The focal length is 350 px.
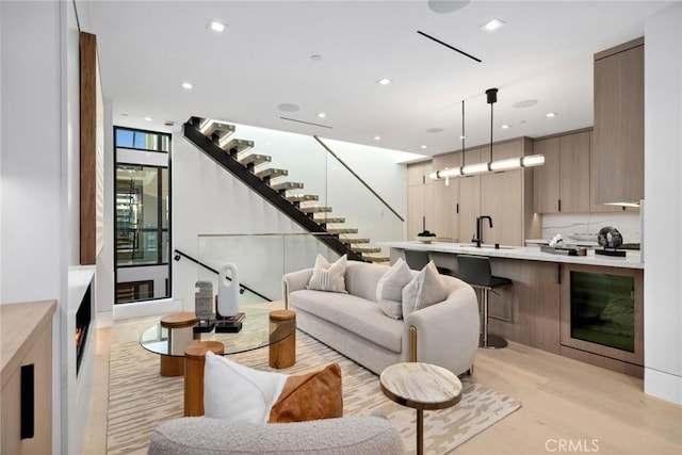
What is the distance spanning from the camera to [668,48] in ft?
7.91

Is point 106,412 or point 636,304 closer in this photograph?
point 106,412

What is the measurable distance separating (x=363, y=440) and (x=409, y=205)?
7808 mm

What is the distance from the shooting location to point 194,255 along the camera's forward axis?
18.2ft

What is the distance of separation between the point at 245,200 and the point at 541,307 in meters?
4.74

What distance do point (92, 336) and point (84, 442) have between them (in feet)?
3.10

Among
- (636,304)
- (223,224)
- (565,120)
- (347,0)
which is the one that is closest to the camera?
(347,0)

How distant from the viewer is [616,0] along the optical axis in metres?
2.26

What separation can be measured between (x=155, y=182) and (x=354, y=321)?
14.1 ft

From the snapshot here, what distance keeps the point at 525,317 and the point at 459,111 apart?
102 inches

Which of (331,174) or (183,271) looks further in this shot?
(331,174)

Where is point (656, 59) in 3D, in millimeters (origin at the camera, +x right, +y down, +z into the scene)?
(2242, -1194, 2465)

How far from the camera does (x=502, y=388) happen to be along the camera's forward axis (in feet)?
8.80

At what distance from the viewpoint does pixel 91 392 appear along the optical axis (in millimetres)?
2625

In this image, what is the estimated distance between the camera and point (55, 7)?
142 cm

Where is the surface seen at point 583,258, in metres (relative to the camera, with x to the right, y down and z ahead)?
(2.14, 0.27, 3.06)

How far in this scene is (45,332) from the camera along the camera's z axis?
4.22ft

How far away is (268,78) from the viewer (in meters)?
3.44

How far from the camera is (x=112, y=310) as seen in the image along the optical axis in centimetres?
430

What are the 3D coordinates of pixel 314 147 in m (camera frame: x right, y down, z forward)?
(-0.47, -1.45, 6.32)

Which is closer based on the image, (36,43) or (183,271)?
(36,43)

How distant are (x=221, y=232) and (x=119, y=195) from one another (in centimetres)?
159

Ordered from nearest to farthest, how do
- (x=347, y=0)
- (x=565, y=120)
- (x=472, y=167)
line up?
(x=347, y=0) < (x=472, y=167) < (x=565, y=120)
